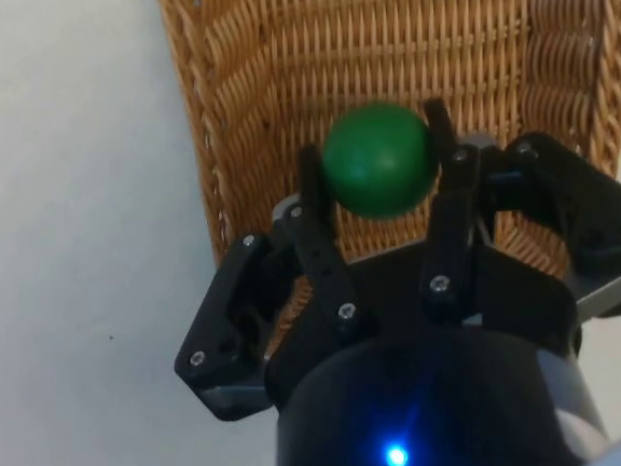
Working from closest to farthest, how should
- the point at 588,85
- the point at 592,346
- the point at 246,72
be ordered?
1. the point at 588,85
2. the point at 246,72
3. the point at 592,346

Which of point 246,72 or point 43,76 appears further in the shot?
point 43,76

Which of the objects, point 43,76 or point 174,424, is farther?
point 174,424

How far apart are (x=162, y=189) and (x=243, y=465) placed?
25.1 cm

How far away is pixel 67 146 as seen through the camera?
36.9cm

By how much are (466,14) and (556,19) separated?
4.0 cm

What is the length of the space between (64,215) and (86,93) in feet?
0.27

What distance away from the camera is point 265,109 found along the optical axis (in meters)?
0.33

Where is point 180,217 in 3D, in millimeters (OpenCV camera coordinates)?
(-78, -9, 393)

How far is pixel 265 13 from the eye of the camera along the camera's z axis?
315 millimetres

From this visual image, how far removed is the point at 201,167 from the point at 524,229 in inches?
7.30

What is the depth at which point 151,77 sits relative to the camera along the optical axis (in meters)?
0.35

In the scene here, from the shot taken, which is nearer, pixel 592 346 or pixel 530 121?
pixel 530 121

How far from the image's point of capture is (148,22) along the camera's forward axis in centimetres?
33.0

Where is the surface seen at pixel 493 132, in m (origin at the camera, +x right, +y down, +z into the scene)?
(0.094, -0.052, 0.342)

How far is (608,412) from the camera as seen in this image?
1.549 ft

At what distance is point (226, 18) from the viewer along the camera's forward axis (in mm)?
291

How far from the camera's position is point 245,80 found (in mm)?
308

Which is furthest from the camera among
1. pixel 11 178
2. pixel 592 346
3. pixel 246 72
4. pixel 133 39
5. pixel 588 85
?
pixel 592 346

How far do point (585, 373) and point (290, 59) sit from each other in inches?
11.64

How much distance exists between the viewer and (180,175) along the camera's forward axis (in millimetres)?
377

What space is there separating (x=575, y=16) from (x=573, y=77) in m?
0.03

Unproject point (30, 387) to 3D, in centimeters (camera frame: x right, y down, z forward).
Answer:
(-20.4, 11.3, 47.6)
